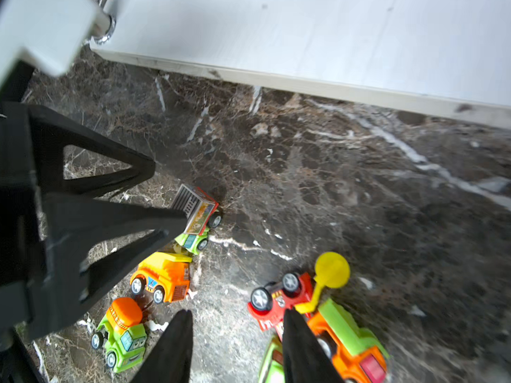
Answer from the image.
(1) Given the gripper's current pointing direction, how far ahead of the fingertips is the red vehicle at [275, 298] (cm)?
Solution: 4.4
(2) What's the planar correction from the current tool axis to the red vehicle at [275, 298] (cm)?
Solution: right by 2.7 and down by 4.3
